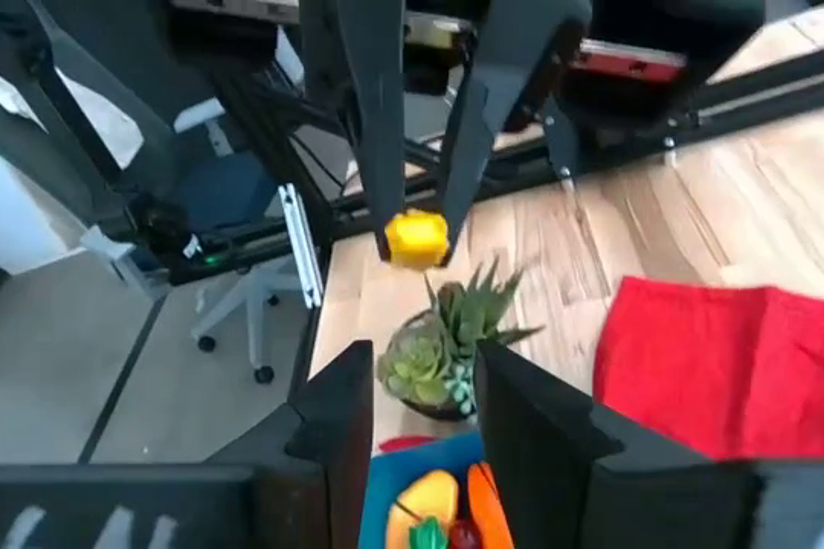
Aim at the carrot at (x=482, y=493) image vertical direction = down
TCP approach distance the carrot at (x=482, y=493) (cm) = 17.6
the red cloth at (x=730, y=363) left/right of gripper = right
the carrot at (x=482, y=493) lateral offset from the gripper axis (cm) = right by 6.0
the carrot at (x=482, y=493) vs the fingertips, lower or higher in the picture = lower
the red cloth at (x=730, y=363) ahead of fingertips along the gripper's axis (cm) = 23.1
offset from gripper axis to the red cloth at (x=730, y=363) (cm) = right by 25.3; down by 13.9
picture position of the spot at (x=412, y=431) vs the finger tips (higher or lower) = lower
